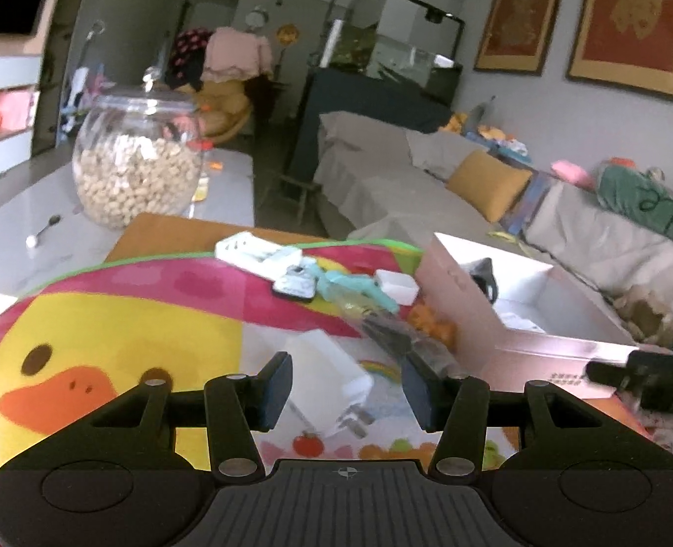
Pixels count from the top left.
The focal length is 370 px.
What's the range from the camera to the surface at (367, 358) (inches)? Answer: 11.5
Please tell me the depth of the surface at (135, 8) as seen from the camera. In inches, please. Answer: 105.9
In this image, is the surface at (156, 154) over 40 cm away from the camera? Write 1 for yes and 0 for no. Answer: 1
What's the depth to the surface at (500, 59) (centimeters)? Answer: 187.3
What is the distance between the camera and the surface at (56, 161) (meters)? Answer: 1.994
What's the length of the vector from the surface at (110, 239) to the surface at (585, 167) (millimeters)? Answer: 1683
